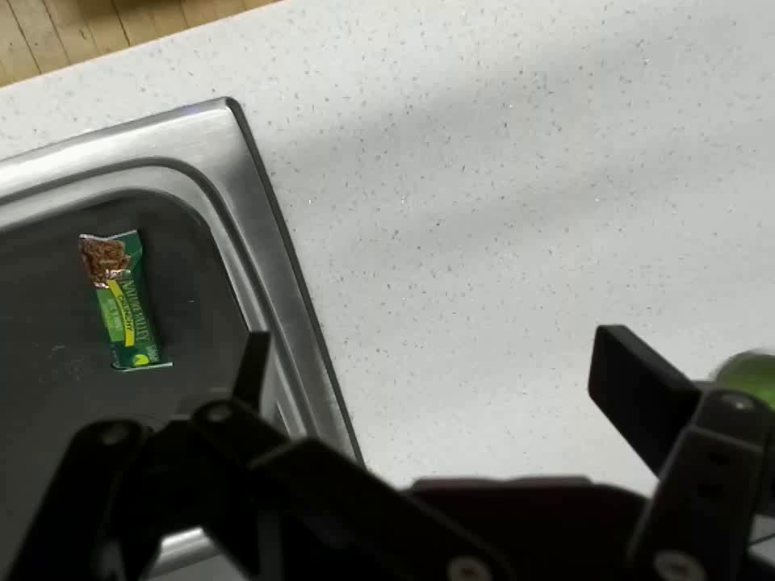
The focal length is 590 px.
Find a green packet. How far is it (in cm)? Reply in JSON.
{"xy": [113, 252], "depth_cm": 52.1}
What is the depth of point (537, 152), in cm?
41.7
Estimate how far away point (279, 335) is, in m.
0.439
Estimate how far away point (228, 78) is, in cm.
36.8
